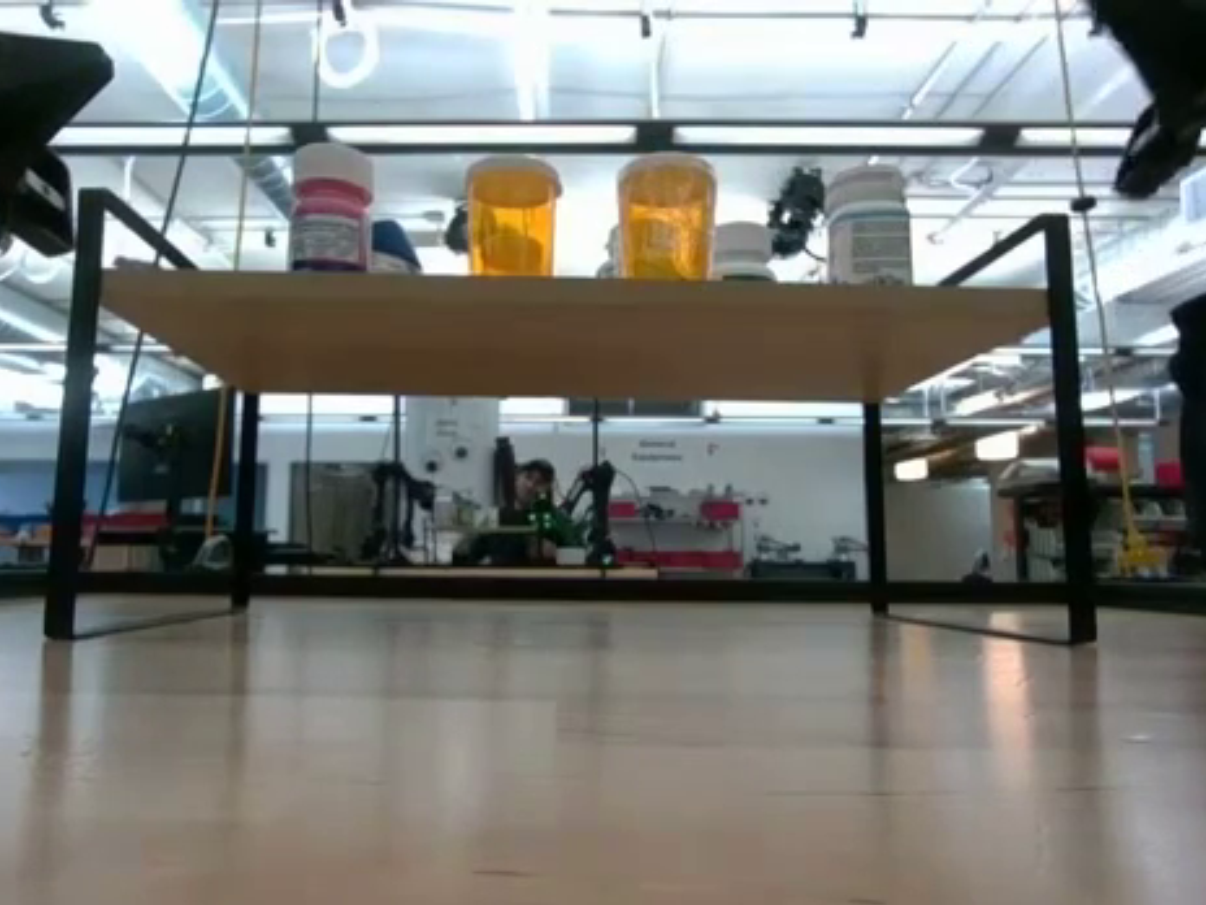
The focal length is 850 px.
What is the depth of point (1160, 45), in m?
0.393
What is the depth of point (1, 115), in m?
0.377
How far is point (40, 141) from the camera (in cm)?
38.0
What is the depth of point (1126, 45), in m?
0.398
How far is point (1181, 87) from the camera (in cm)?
39.3
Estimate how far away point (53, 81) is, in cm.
36.0
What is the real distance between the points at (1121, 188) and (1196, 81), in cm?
7.3
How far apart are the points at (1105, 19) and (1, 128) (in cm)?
50.7
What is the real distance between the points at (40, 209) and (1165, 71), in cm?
56.0
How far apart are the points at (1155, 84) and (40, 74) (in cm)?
50.3
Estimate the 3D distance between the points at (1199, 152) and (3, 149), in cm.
57.4
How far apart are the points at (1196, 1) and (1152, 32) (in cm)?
3.0
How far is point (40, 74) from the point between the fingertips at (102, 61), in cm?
2.6
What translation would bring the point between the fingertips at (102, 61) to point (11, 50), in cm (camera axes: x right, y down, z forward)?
-3.1, 0.2, -1.3
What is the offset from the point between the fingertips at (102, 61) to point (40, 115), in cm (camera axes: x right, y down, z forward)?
-2.9, 2.3, 0.2
